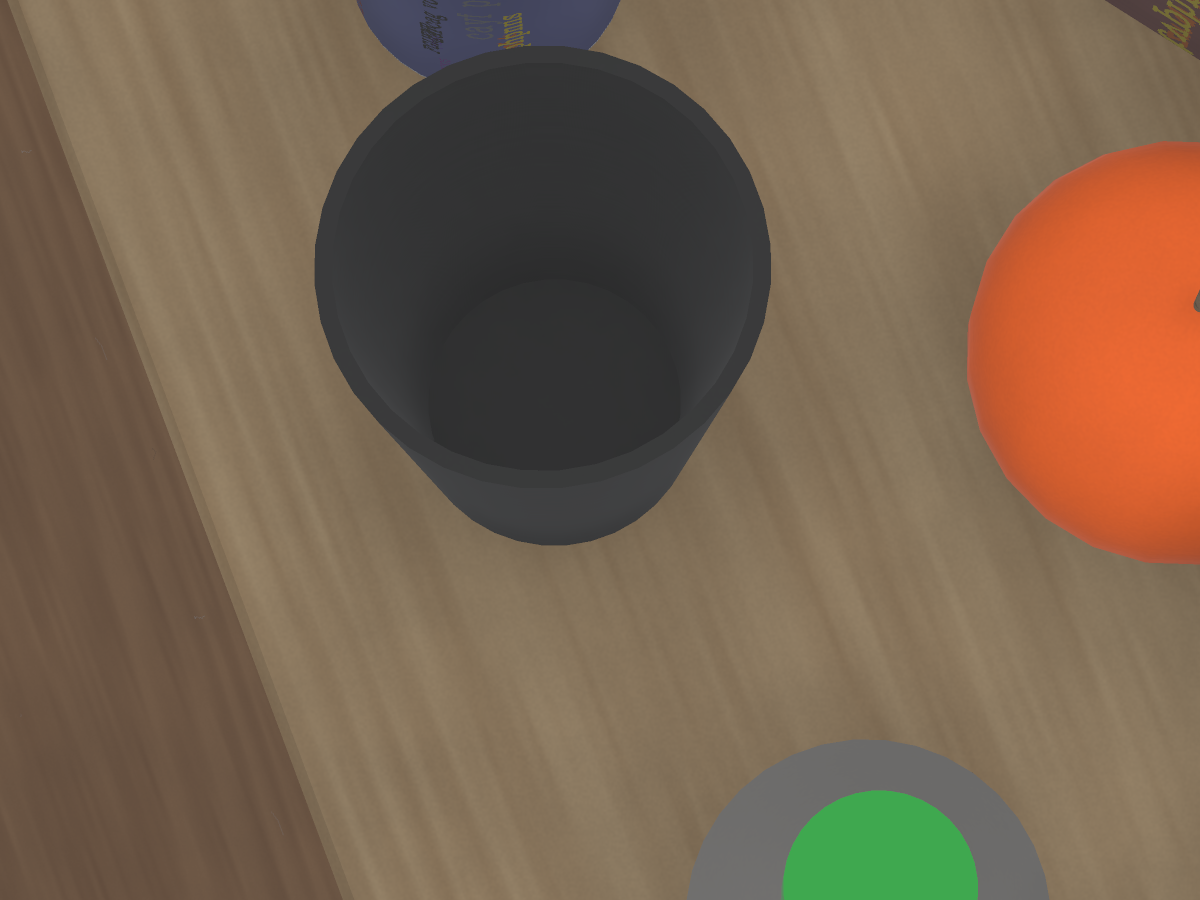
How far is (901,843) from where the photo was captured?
0.74m

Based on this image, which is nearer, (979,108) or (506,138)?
(506,138)

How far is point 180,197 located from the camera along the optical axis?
914 mm

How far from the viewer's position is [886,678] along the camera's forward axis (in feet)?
2.93

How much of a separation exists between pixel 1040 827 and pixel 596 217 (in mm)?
139

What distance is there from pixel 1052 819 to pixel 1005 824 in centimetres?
10.6

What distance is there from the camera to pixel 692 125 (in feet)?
2.65

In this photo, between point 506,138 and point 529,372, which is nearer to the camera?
point 506,138

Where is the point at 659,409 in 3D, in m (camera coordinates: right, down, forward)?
(0.011, -0.008, 0.900)

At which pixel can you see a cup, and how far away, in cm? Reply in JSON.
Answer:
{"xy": [544, 284], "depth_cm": 90.6}

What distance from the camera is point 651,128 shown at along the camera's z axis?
822 millimetres

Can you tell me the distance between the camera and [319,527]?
900 millimetres

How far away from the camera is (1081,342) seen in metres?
0.84

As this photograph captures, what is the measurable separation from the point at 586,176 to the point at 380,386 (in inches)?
2.27

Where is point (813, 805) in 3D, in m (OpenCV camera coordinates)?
(0.034, 0.057, 0.771)

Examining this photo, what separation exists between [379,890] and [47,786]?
871mm

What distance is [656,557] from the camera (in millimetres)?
899
